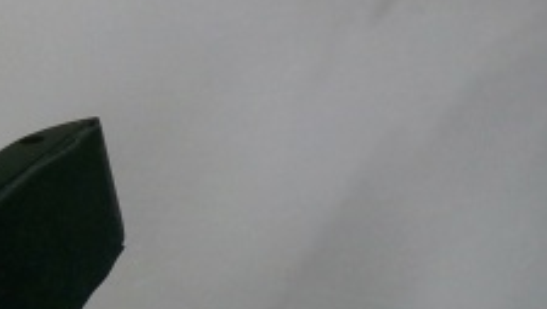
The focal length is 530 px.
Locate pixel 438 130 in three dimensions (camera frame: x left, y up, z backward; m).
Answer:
(-0.063, 0.009, -0.194)

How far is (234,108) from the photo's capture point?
0.203m

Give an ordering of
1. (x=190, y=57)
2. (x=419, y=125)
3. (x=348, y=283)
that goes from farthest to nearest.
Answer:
(x=190, y=57)
(x=419, y=125)
(x=348, y=283)

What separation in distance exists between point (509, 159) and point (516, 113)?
0.022 metres

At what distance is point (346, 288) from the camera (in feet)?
0.543

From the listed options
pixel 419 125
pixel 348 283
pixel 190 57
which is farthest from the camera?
pixel 190 57

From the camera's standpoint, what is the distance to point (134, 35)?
0.730 feet

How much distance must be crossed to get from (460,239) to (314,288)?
53 millimetres

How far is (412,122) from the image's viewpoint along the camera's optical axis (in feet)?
0.645

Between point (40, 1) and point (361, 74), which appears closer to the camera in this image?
point (361, 74)

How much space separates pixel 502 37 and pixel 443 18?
0.086ft

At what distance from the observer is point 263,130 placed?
0.647 feet

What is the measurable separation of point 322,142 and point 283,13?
6.5cm

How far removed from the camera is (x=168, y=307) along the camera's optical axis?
0.165 metres

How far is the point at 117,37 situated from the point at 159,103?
0.037m

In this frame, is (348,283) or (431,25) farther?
(431,25)

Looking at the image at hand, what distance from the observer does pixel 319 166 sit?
18.8 cm

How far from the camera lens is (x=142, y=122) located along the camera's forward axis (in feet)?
0.659

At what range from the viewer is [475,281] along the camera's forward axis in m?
0.164

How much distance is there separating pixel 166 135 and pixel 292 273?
6.9cm

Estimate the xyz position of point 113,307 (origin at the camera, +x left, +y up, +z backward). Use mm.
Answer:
(48, -47, -167)

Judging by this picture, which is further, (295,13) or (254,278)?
(295,13)

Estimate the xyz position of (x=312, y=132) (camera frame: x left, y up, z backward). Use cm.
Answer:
(-1.5, 0.8, -19.6)
